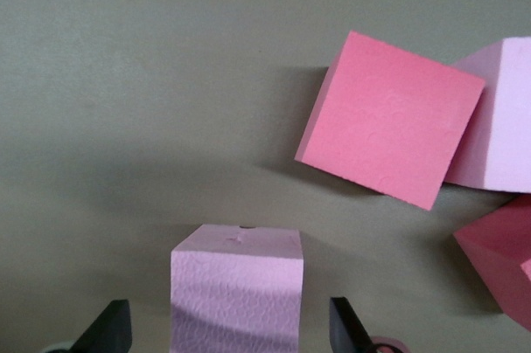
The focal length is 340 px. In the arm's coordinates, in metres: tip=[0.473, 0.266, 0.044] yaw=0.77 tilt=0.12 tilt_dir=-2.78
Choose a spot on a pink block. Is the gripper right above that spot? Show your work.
Pink block: at (492, 155)
Spot straight below the gripper: (230, 302)
Gap right in the picture ≈ 0.112 m
Gap up in the picture ≈ 0.070 m
Picture right, in the arm's axes = (cos(yaw), sin(yaw)) = (cos(0.77), sin(0.77)) = (0.718, 0.696)
Picture up, in the arm's axes = (-sin(yaw), cos(yaw)) = (-0.696, 0.718)
Move = gap right * picture right + gap up * picture up = 0.112 * (0.718, 0.696) + 0.070 * (-0.696, 0.718) = (0.032, 0.128) m
Target = tip + move = (0.473, 0.266) + (0.032, 0.128) = (0.505, 0.394) m
Length of the move = sqrt(0.032^2 + 0.128^2) = 0.132 m
Lined up (within 0.02 m)? 0.132 >= 0.02, so no
